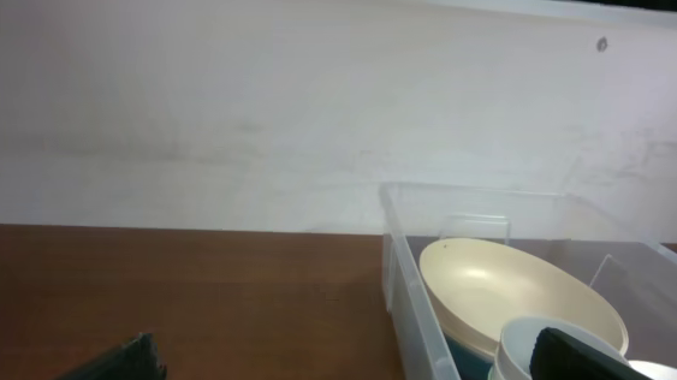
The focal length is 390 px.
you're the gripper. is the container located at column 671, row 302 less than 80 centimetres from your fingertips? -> yes
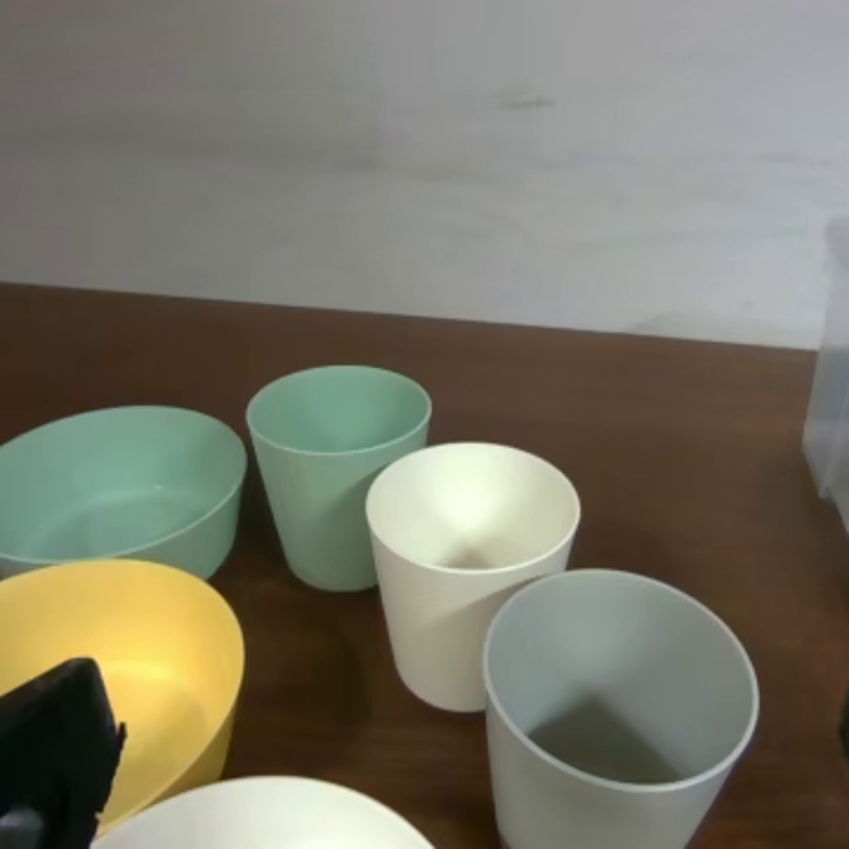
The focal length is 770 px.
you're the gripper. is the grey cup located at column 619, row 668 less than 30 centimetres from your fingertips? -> yes
